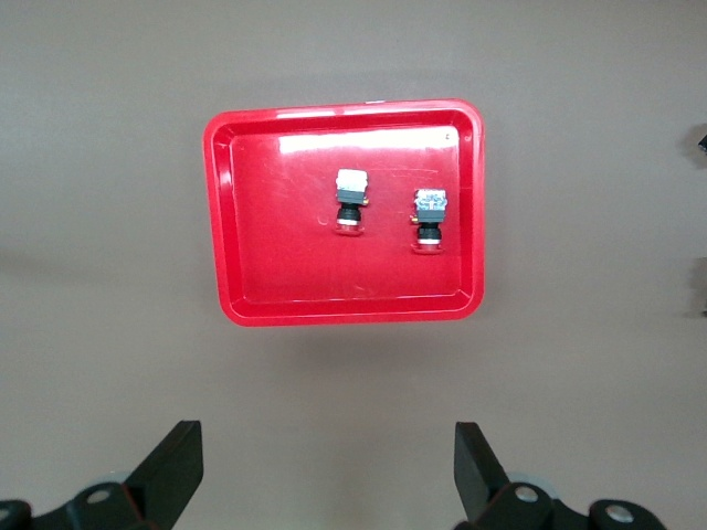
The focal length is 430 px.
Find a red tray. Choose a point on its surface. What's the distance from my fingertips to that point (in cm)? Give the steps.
Where the fingertips would meet: pixel (330, 431), depth ≈ 16.4 cm
Red tray: pixel (285, 269), depth ≈ 56.4 cm
Ahead = object depth - fingertip depth = 56.4 - 16.4 = 40.0 cm
Right of the fingertips ≈ -8.3 cm
Down from the fingertips ≈ -6.2 cm
Total distance = √(ahead² + right² + down²) = √(40.0² + (-8.3)² + (-6.2)²) = 41.3 cm
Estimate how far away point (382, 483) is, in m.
0.615
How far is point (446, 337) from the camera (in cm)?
57.2
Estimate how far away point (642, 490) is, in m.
0.602
